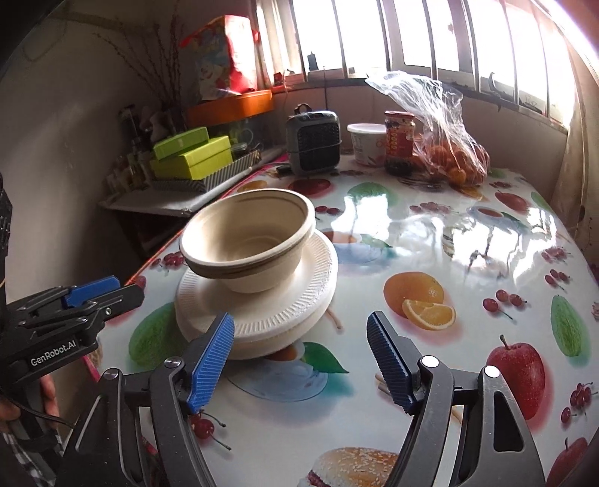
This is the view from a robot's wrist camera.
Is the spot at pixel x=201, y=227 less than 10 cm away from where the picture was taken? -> No
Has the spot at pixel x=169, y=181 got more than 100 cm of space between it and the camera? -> No
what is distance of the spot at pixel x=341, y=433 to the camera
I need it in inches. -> 4.9 in
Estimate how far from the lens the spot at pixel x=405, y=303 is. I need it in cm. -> 20.3 cm
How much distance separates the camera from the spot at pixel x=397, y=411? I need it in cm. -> 12.9 cm
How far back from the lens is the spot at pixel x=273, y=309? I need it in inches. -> 7.7 in
